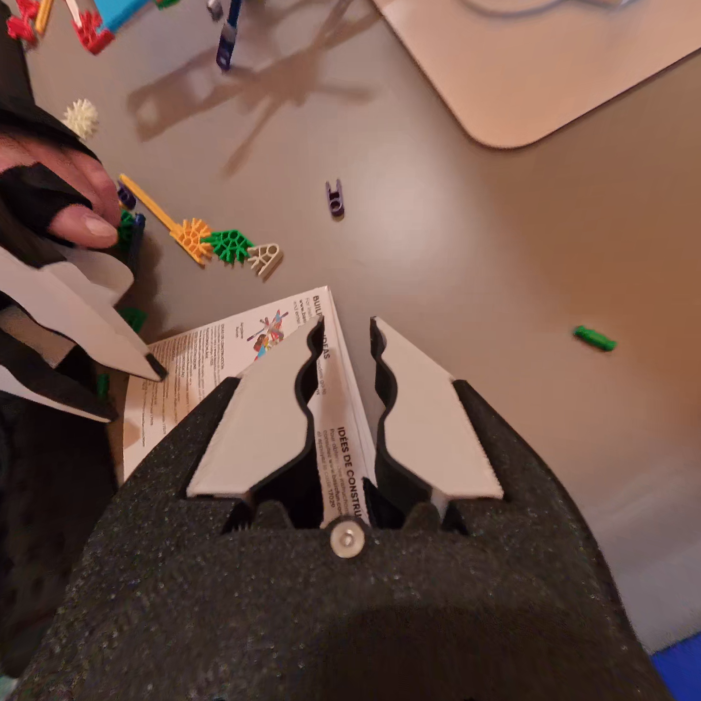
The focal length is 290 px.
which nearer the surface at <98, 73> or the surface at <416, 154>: the surface at <416, 154>
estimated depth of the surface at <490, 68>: 7.2 inches
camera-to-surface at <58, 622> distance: 1.9 inches
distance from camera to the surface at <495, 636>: 1.6 inches
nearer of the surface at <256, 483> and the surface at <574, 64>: the surface at <256, 483>
